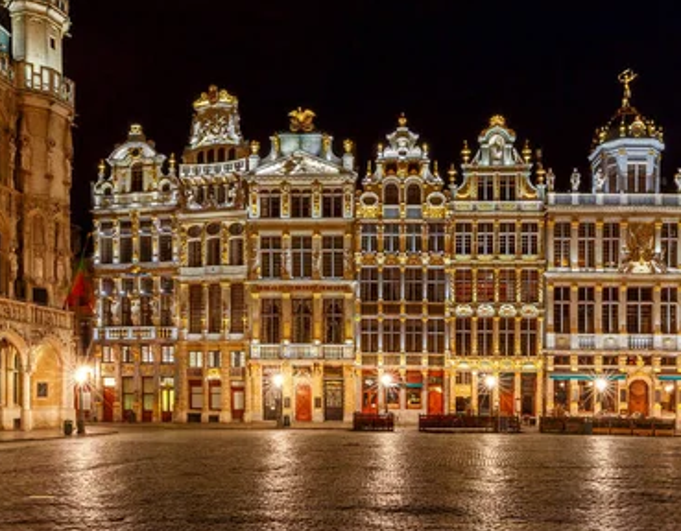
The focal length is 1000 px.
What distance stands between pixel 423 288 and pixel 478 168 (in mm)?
7862

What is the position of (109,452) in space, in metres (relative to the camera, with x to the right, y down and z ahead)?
(-7.28, 5.92, 32.79)

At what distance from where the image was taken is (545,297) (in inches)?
2319

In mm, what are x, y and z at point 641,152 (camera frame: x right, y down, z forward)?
(18187, -6850, 59446)

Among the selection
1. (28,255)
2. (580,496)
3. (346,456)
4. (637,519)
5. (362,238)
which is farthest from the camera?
(362,238)

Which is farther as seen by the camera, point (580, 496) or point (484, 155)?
point (484, 155)

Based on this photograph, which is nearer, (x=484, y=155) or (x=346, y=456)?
(x=346, y=456)

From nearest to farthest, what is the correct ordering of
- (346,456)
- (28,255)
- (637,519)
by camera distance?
(637,519)
(346,456)
(28,255)

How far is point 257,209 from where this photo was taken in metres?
61.0

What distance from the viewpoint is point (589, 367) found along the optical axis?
192 feet

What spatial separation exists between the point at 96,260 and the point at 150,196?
18.2 feet

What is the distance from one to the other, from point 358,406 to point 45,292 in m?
19.3

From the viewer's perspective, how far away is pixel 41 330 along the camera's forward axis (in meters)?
50.6

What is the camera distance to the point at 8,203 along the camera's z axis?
1963 inches

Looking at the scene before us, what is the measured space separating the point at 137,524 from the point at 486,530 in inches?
210

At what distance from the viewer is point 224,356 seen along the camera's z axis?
62.0 m

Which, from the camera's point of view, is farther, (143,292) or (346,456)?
(143,292)

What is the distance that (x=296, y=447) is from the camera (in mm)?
35169

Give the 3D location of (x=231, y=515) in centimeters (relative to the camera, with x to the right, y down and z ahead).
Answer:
(-178, 412, 1695)

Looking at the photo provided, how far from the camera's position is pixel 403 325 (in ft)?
196

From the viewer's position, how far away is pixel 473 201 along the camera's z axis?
59.2 metres

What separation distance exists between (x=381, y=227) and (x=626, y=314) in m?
15.4

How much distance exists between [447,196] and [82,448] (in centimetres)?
3087
